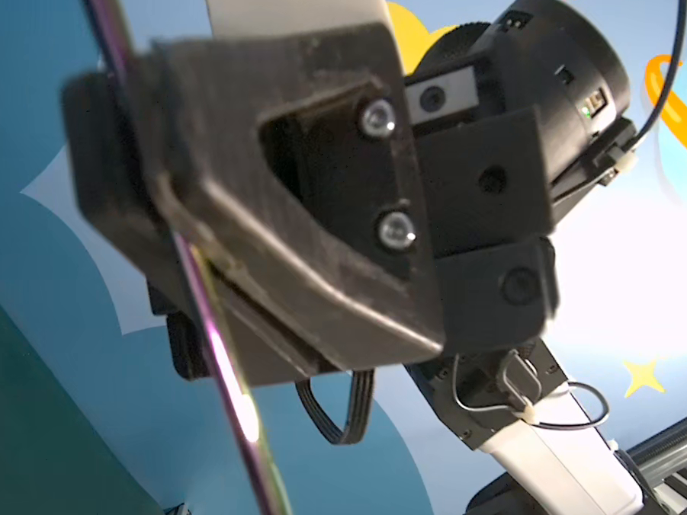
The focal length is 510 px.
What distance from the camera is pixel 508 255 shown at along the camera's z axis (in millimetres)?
118

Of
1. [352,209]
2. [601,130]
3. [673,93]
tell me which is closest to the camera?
[352,209]

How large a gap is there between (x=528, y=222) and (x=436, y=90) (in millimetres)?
39

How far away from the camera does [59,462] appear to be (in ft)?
1.594

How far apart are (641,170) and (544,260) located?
2.121ft

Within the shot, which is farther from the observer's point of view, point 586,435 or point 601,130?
point 586,435

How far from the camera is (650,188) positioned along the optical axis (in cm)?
68.9

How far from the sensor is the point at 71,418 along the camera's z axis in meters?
0.542

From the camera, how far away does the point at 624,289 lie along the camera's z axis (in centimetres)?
70.3

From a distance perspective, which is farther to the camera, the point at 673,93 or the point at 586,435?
the point at 673,93

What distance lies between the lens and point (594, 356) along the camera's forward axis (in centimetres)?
71.0

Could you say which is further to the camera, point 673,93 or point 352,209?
point 673,93

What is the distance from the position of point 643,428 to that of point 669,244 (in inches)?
9.05

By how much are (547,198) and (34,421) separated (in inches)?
21.26

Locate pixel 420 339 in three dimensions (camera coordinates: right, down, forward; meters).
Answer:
(0.014, 0.015, 0.101)

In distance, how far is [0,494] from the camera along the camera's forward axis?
1.288 feet

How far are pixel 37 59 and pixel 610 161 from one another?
0.600 meters

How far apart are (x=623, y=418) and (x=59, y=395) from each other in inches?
28.44

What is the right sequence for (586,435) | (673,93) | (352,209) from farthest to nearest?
(673,93), (586,435), (352,209)

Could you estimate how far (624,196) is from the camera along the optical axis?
2.246 feet

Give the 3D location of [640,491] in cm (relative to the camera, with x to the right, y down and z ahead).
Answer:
(19.3, 14.6, 36.3)

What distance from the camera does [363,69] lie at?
0.103m

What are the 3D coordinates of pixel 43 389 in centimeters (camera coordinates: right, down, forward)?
(-34.0, 14.0, 52.5)
